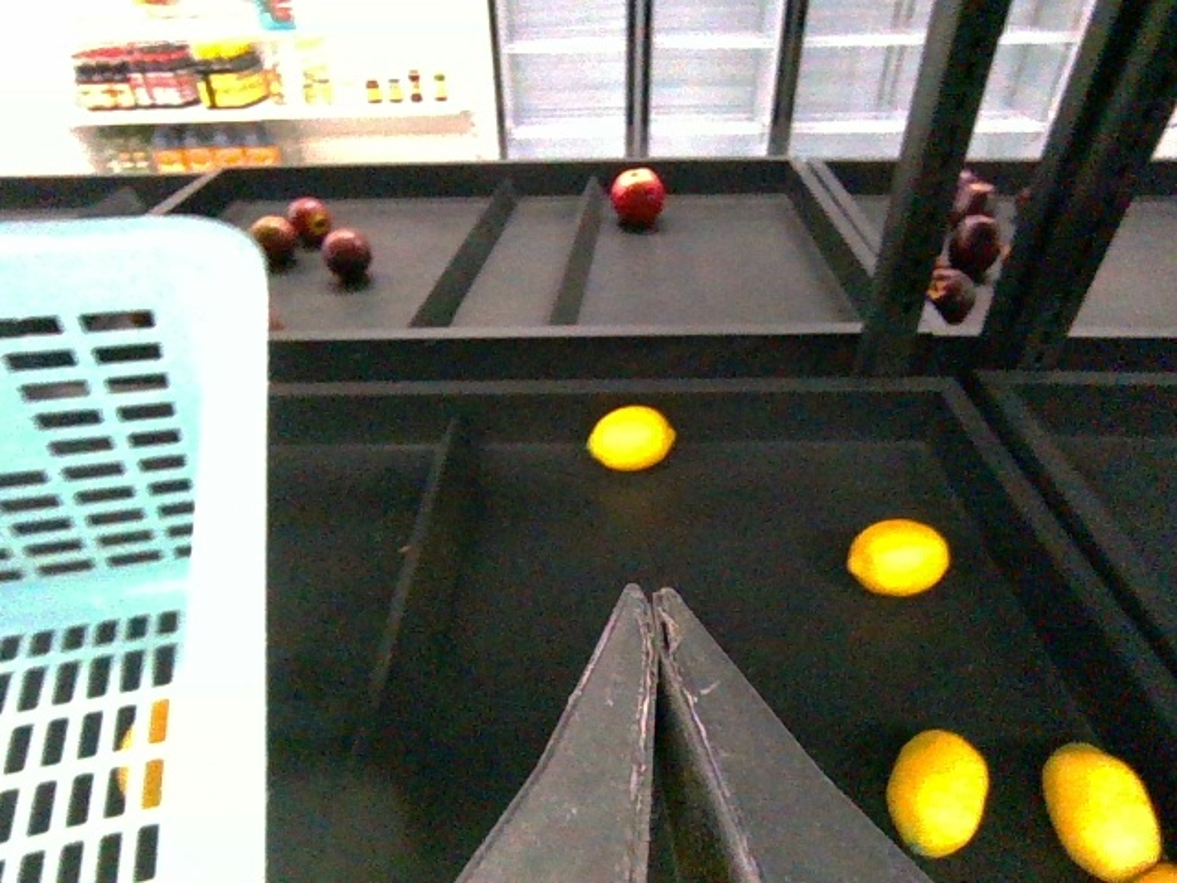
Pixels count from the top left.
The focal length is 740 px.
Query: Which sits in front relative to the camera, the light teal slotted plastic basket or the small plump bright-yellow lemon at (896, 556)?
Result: light teal slotted plastic basket
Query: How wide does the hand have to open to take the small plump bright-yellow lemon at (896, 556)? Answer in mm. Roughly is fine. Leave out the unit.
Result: 84
